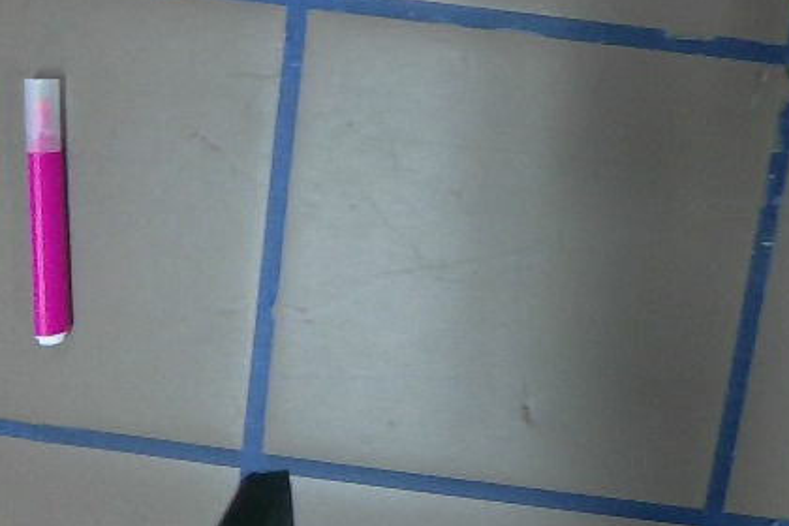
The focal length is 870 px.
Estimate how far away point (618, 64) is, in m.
0.421
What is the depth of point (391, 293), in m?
0.441
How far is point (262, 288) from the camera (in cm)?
44.3
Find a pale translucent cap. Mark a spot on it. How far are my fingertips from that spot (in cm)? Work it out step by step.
Where the fingertips would meet: at (553, 484), depth ≈ 16.0 cm
Pale translucent cap: at (40, 92), depth ≈ 42.9 cm
Ahead = object depth − fingertip depth = 42.9 − 16.0 = 26.9 cm
Right of the fingertips ≈ -23.3 cm
Down from the fingertips ≈ -9.5 cm
Straight-line distance = √(ahead² + right² + down²) = √(26.9² + (-23.3)² + (-9.5)²) = 36.8 cm
